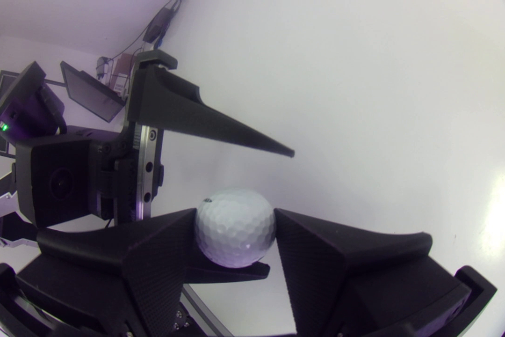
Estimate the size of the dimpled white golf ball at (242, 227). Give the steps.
Real size: about 4.6 cm
Edge pixels: (195, 227), (275, 227)
Size in pixels = 275 - 195 = 80 px
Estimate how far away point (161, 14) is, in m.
0.800
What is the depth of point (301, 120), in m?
0.239
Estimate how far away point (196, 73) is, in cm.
46.3
